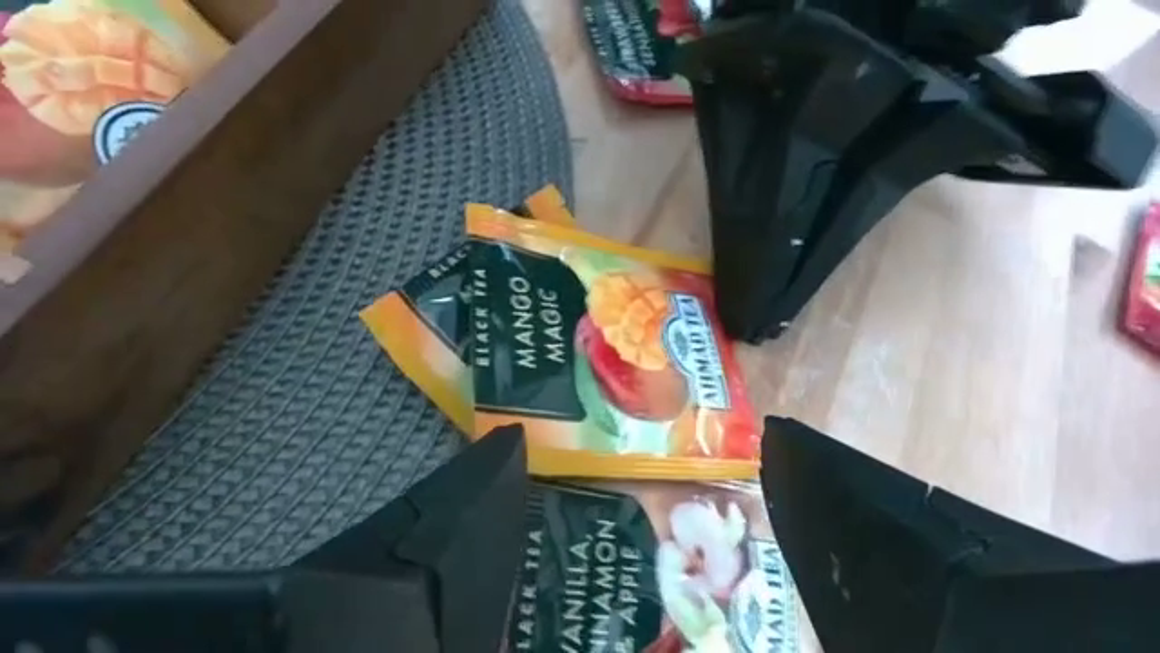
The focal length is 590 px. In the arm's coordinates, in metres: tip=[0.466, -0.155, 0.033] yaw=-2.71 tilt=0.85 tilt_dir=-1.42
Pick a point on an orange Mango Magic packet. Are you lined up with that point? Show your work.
Orange Mango Magic packet: at (577, 347)
Spot straight below the gripper: (596, 467)
Gap right in the image ≈ -0.005 m
Gap up in the image ≈ 0.030 m
Image right, in the arm's axes = (cos(yaw), sin(yaw)) = (cos(-2.71), sin(-2.71)) = (-0.908, -0.418)
Image up, in the arm's axes = (-sin(yaw), cos(yaw)) = (0.418, -0.908)
Move = gap right × image right + gap up × image up = -0.005 × (-0.908, -0.418) + 0.030 × (0.418, -0.908) = (0.017, -0.025) m
Target = tip + move = (0.466, -0.155) + (0.017, -0.025) = (0.483, -0.180) m
Length of the move = √(0.017² + (-0.025)²) = 0.030 m
Lined up (within 0.02 m)? 0.030 ≥ 0.02, so no
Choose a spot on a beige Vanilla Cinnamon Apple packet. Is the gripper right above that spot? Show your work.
Beige Vanilla Cinnamon Apple packet: at (635, 572)
Spot straight below the gripper: (596, 467)
Gap right in the image ≈ 0.009 m
Gap up in the image ≈ -0.022 m
Image right, in the arm's axes = (cos(yaw), sin(yaw)) = (cos(-2.71), sin(-2.71)) = (-0.908, -0.418)
Image up, in the arm's axes = (-sin(yaw), cos(yaw)) = (0.418, -0.908)
Move = gap right × image right + gap up × image up = 0.009 × (-0.908, -0.418) + (-0.022) × (0.418, -0.908) = (-0.017, 0.016) m
Target = tip + move = (0.466, -0.155) + (-0.017, 0.016) = (0.449, -0.139) m
Length of the move = √((-0.017)² + 0.016²) = 0.023 m
Lined up (within 0.02 m)? 0.023 ≥ 0.02, so no
